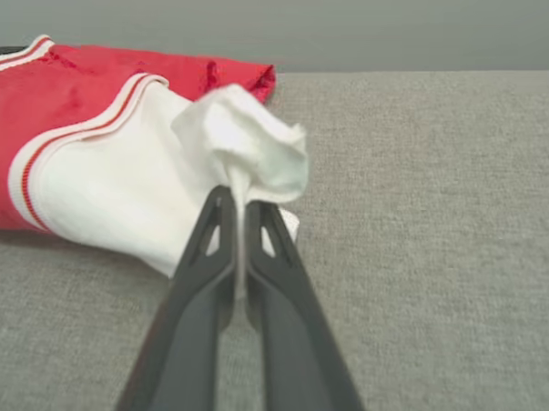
est. distance the point at 250,358 to the point at 506,178 (cm)	13.4
range to the point at 506,178 (cm)	20.5
true distance the point at 318,154 to the point at 318,185 (cm)	2.1
line length the point at 484,228 to the point at 487,340 (cm)	4.6
distance from camera to the point at 318,154 (cm)	22.0
the point at 487,340/the point at 484,228 closer to camera	point at 487,340
